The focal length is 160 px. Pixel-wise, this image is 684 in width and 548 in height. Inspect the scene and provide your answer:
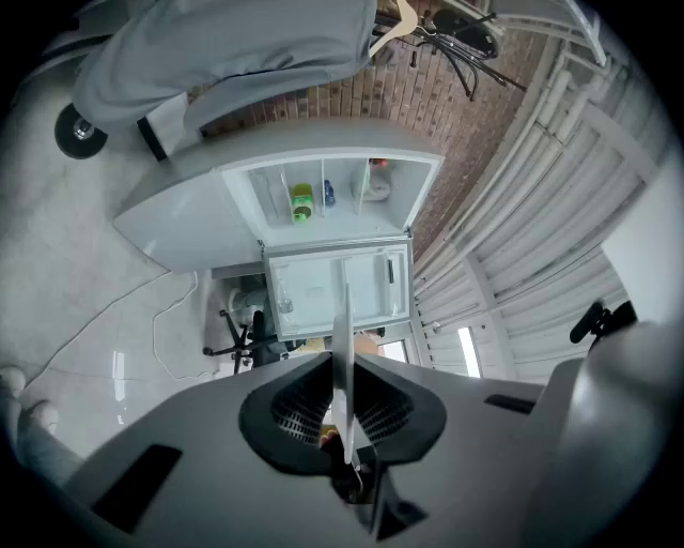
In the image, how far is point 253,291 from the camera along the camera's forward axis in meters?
1.465

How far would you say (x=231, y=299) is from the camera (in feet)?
4.619

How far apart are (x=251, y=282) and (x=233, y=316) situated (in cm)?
43.0

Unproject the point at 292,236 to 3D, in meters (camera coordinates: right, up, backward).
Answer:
(-0.253, 0.202, -0.831)

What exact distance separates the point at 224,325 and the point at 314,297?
109.4 centimetres

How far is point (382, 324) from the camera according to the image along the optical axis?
0.867m

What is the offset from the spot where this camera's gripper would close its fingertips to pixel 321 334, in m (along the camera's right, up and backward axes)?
(-0.109, -0.279, -0.738)

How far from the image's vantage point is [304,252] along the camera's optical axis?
0.785 metres

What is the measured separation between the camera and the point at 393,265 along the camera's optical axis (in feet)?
2.754

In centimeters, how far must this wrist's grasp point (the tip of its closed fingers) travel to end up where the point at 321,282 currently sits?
71.2

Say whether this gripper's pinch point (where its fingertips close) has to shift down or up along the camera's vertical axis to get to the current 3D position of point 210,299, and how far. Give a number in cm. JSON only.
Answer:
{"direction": "down", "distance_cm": 15.7}

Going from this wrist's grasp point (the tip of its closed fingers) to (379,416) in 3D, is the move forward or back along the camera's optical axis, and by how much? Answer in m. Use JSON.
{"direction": "back", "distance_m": 0.041}

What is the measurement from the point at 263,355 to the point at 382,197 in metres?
1.384

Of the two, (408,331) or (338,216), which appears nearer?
(338,216)

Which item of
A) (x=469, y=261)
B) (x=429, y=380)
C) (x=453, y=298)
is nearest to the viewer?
(x=429, y=380)

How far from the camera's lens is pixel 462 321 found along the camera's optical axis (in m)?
1.955

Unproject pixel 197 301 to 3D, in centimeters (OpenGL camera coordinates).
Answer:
(-105.2, -20.4, -95.8)

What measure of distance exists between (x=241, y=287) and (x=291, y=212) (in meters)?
1.298

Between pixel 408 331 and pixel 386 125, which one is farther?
pixel 408 331

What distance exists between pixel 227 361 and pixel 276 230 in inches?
50.37

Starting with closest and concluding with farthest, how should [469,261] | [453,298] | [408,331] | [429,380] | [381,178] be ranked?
[429,380], [381,178], [469,261], [453,298], [408,331]

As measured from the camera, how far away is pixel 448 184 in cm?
118.3

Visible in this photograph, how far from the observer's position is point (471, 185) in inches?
46.62

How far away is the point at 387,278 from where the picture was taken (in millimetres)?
817

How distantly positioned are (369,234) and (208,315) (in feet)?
4.419

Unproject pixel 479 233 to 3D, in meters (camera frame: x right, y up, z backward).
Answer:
(1.306, 0.374, -1.213)

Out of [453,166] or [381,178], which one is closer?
[381,178]
